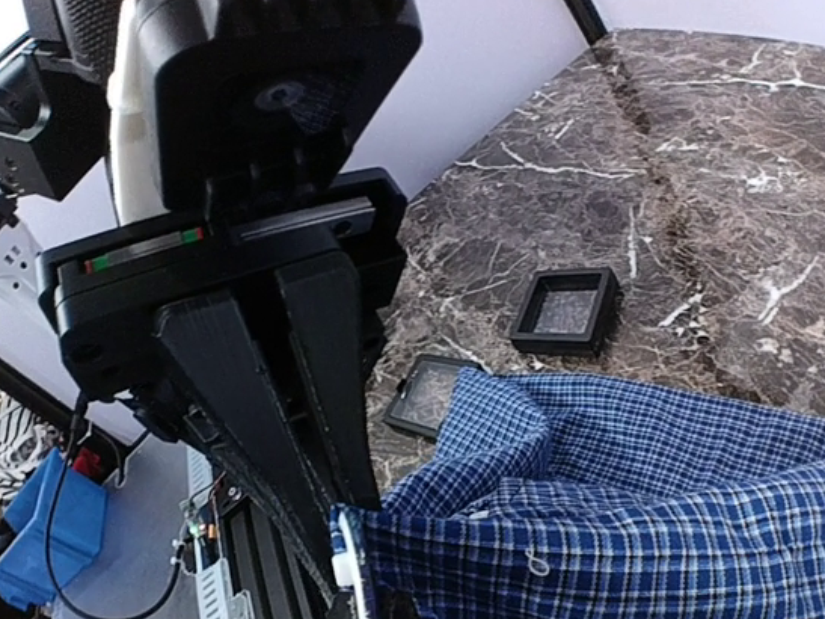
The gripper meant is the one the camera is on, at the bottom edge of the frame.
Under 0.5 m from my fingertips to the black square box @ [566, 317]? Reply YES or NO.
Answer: YES
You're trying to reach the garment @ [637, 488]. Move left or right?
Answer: right
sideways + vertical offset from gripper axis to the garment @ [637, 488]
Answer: right 150 mm, down 98 mm
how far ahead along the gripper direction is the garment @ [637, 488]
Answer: approximately 142 mm
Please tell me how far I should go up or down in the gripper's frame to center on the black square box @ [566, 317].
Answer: down 52 mm
